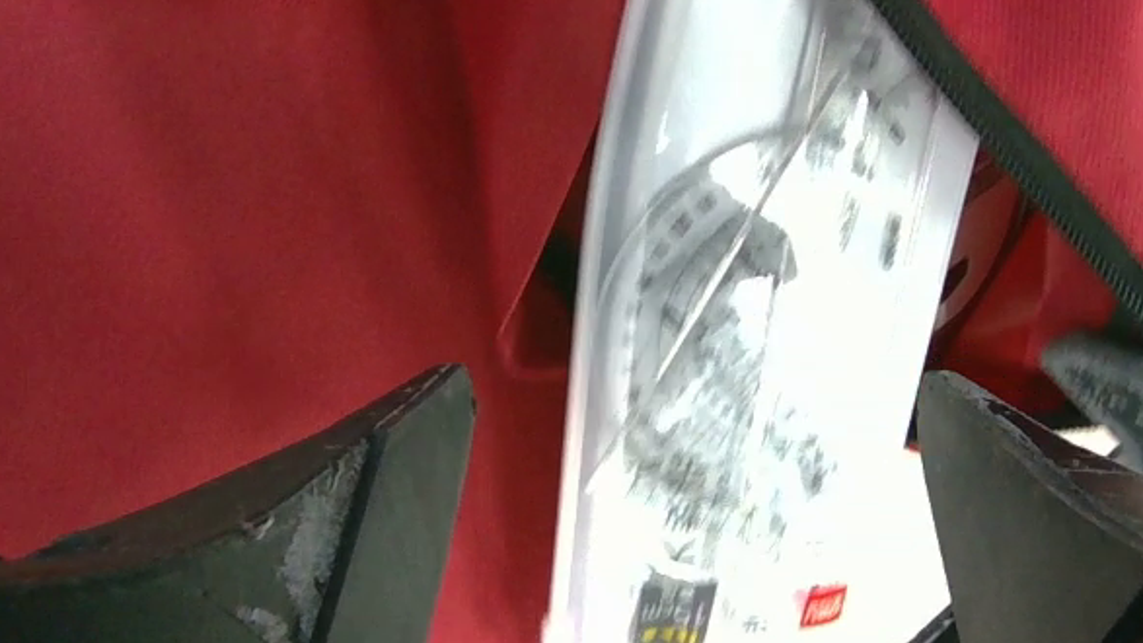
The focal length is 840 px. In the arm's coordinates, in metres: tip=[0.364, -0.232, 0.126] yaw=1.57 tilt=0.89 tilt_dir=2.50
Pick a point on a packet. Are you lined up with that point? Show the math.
Packet: pixel (766, 304)
Where the gripper would land if lowered straight down: (618, 362)
Offset right in the image ≈ 0.028 m
Offset up in the image ≈ 0.011 m
Image right, in the arm's axes = (cos(yaw), sin(yaw)) = (cos(1.57), sin(1.57)) = (0.001, 1.000)
Image up, in the arm's axes = (-sin(yaw), cos(yaw)) = (-1.000, 0.001)
Move = offset right * image right + offset up * image up = 0.028 * (0.001, 1.000) + 0.011 * (-1.000, 0.001) = (-0.011, 0.028) m
Goal = tip + move = (0.364, -0.232) + (-0.011, 0.028) = (0.353, -0.204) m
Length of the move = sqrt((-0.011)^2 + 0.028^2) = 0.030 m
Lined up (within 0.02 m)? 0.030 >= 0.02, so no
